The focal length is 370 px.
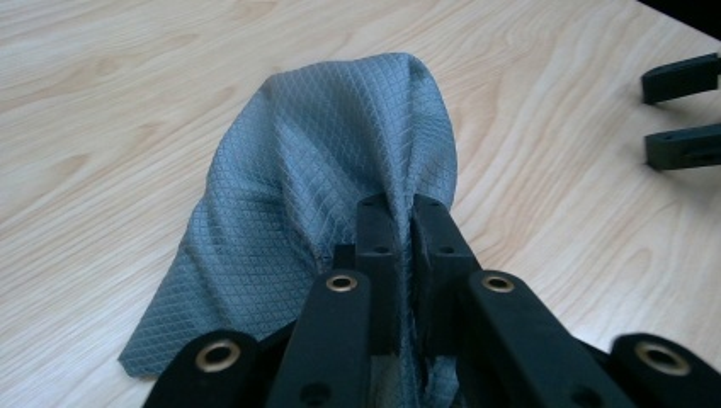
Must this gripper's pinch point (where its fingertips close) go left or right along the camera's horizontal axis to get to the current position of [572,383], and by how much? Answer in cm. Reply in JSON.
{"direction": "right", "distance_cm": 1.8}

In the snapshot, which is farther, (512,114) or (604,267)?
(512,114)

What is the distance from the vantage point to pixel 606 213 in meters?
0.203

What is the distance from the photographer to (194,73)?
0.733ft

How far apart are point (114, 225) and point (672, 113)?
35.6cm

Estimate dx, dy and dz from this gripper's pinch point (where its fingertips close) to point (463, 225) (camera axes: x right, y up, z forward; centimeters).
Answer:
(4.2, -0.3, 7.3)

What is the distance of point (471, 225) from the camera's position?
187mm

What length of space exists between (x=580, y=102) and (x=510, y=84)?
5.0 cm

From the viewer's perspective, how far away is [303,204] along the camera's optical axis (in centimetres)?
11.8

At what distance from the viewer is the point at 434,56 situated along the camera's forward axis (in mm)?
264

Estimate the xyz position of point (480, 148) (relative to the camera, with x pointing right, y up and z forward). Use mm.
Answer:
(71, 33, 219)

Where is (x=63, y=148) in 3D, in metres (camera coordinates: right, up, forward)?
(-0.148, 0.028, 0.182)

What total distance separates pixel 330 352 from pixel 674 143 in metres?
0.243

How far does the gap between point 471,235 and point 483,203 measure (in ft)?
0.074

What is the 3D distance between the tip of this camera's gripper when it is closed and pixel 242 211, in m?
0.059

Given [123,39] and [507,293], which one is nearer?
[507,293]

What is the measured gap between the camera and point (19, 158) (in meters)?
0.176

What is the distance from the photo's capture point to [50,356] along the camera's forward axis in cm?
13.3

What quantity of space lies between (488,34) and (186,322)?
288mm

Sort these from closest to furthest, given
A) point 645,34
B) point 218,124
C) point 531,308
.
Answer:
1. point 531,308
2. point 218,124
3. point 645,34

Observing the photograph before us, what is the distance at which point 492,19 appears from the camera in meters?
0.303

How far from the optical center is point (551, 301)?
6.69 inches

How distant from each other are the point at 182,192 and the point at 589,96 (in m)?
0.272

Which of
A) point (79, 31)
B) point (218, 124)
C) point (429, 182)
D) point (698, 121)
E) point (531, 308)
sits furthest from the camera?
point (698, 121)

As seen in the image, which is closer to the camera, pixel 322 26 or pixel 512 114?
pixel 512 114

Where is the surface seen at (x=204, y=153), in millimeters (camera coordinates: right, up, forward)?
(-81, 26, 192)

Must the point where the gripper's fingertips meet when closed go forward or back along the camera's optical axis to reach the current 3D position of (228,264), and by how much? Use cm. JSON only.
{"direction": "forward", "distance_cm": 1.9}
